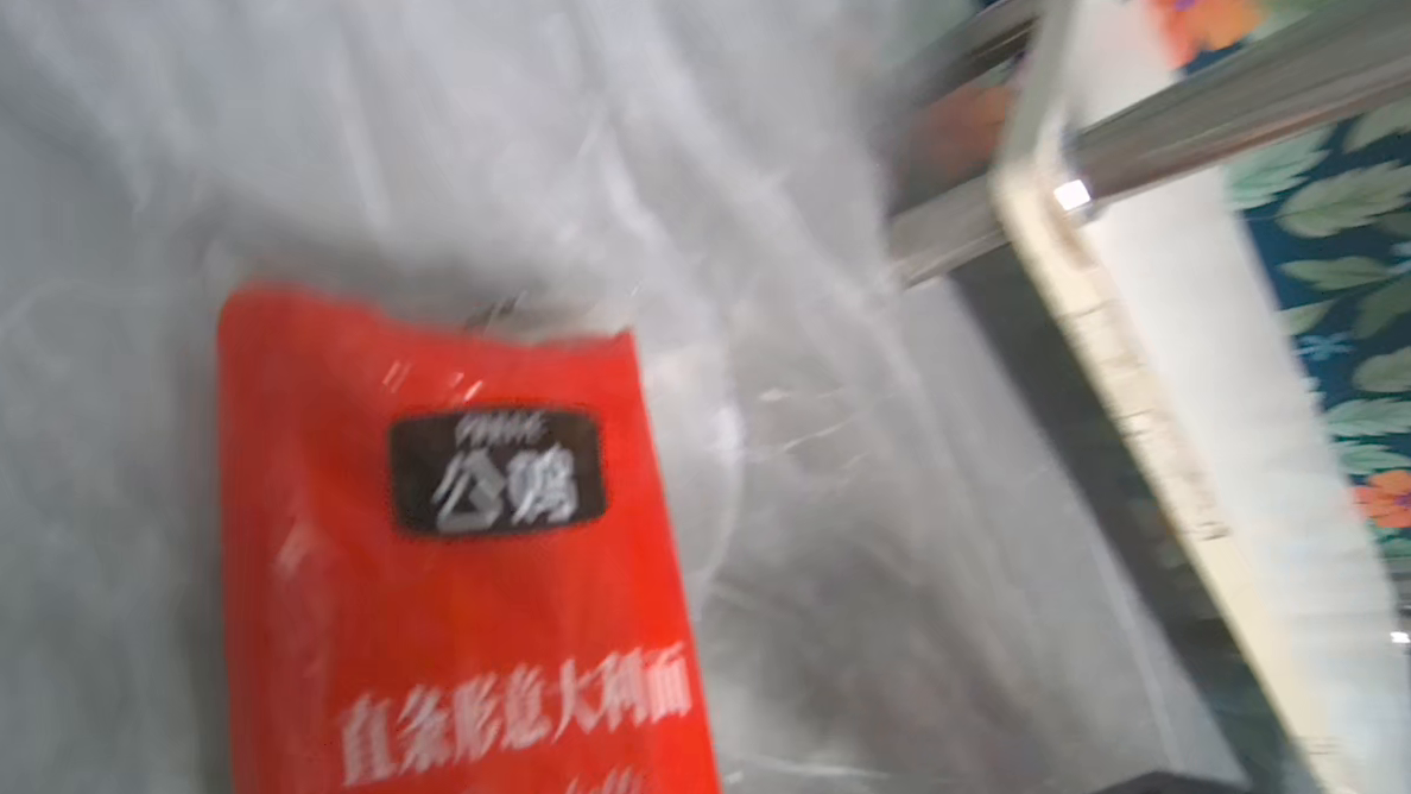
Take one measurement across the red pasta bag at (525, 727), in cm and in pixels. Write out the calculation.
True span: about 8.2 cm
Edge pixels: (232, 741), (705, 720)
Span in pixels = sqrt((705 - 232)^2 + (741 - 720)^2) = 473 px
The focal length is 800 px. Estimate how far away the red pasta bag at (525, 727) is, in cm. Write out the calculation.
Depth = focal length * true span / span in pixels = 800 * 8.2 / 473 = 13.9 cm
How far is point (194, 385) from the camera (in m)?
0.15
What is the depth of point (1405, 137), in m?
0.45
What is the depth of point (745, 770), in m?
0.22
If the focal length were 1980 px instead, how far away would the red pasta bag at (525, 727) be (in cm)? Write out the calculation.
Depth = focal length * true span / span in pixels = 1980 * 8.2 / 473 = 34.3 cm
